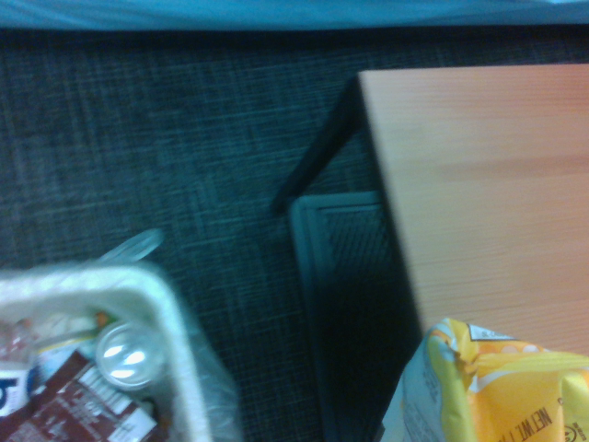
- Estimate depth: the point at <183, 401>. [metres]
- Maybe 0.381 metres.
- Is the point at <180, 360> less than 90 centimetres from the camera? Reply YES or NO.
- YES.
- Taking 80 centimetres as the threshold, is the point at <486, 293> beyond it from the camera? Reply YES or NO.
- NO.
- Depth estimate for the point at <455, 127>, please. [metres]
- Around 0.403 metres.
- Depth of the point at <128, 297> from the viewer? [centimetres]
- Looks like 39.8 centimetres.
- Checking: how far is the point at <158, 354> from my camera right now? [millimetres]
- Looks like 426 millimetres.
